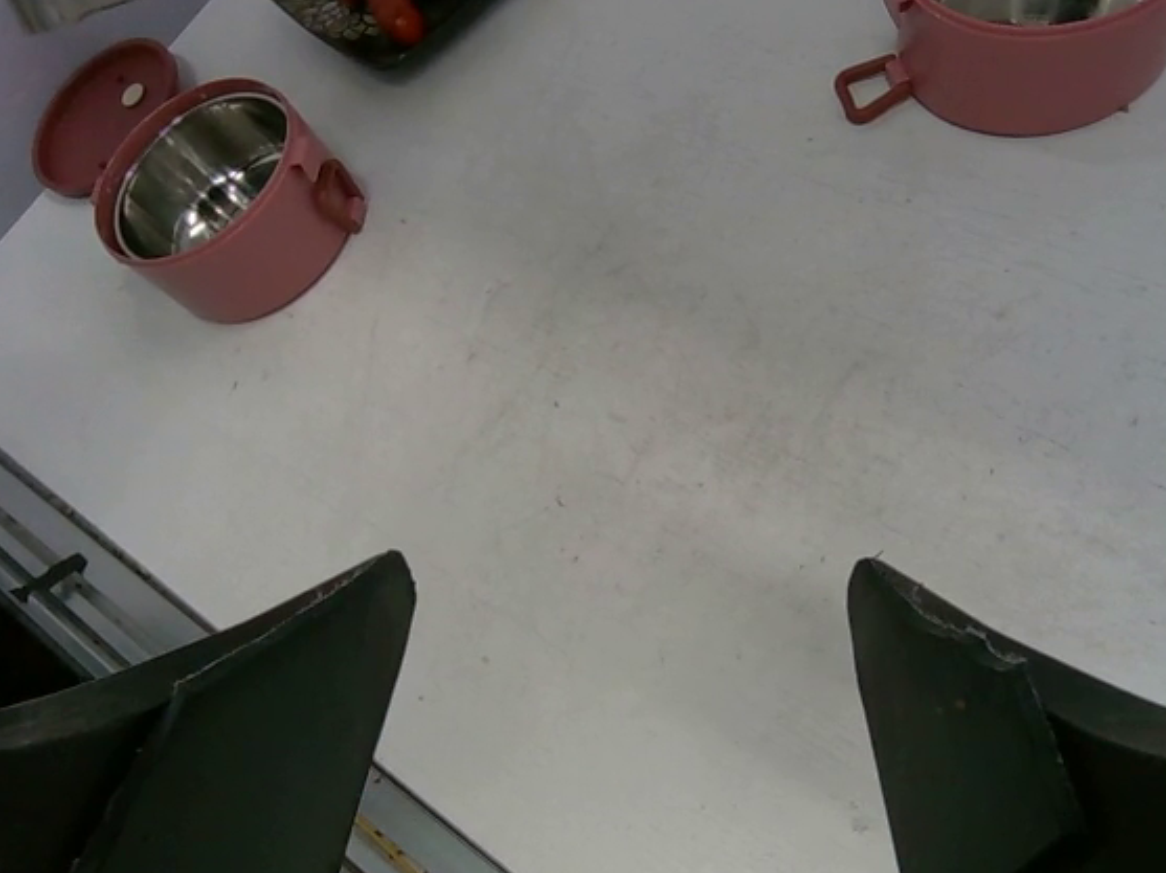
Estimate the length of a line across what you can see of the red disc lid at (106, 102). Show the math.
True size ~ 14.3 cm
Opposite edges: (40, 181), (157, 44)
Apparent size = sqrt((157 - 40)**2 + (181 - 44)**2) = 180 px
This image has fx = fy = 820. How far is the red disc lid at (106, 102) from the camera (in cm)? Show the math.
Distance = focal length * true size / apparent size = 820 * 14.3 / 180 = 65.1 cm
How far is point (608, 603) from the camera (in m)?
0.398
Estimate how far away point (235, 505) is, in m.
0.482
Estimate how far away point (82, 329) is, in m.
0.577
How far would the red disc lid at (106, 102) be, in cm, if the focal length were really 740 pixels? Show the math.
Distance = focal length * true size / apparent size = 740 * 14.3 / 180 = 58.8 cm
